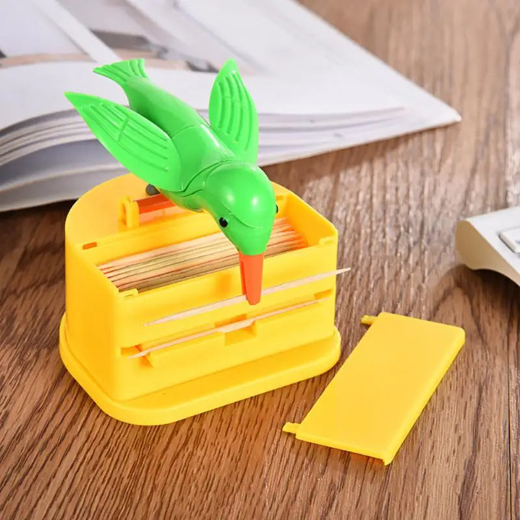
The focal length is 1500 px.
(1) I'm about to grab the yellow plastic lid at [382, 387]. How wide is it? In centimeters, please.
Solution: Roughly 2.9 cm.
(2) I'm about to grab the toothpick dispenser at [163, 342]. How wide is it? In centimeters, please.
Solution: Roughly 8.4 cm.
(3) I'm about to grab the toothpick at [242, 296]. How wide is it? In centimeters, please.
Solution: Roughly 0.2 cm.
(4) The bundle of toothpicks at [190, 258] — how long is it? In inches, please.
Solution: Roughly 2.5 in.
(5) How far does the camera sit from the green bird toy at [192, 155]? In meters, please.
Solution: Roughly 0.448 m.
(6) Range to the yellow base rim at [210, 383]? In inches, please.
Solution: Roughly 18.5 in.
